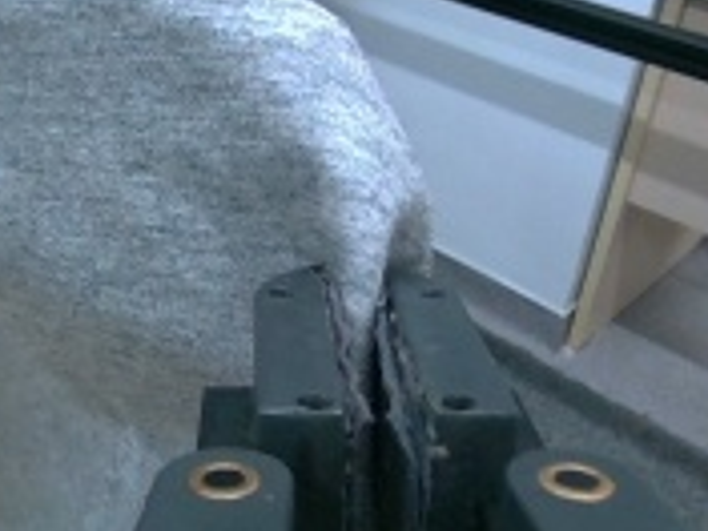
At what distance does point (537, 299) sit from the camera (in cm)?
165.8

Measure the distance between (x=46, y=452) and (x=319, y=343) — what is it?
105 mm

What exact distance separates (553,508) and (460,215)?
1646 millimetres

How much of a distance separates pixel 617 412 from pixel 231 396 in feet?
5.012

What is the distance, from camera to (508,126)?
5.054 ft

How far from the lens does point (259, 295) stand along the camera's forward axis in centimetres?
10.0

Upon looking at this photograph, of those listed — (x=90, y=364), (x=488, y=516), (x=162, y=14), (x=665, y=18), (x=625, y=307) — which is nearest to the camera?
(x=488, y=516)

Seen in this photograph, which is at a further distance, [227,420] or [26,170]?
[26,170]

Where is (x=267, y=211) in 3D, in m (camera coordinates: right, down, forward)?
(-0.012, -0.007, 0.115)

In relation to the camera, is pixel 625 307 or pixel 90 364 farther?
pixel 625 307

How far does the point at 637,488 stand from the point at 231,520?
0.103ft

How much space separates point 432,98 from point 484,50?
0.151 meters

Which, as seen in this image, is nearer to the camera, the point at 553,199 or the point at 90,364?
the point at 90,364

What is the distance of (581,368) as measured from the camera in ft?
5.299

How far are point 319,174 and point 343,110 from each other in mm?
12

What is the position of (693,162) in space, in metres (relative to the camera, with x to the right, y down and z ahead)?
(0.517, -0.157, 1.395)

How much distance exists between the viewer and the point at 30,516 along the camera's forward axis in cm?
17.8

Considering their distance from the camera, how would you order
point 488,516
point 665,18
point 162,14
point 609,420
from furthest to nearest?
point 609,420 → point 665,18 → point 162,14 → point 488,516

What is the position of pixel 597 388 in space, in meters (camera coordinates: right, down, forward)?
(0.423, 0.217, 1.577)

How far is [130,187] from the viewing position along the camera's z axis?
0.403ft

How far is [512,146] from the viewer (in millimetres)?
1552

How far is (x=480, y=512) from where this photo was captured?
77 mm

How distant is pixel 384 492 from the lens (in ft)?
0.296
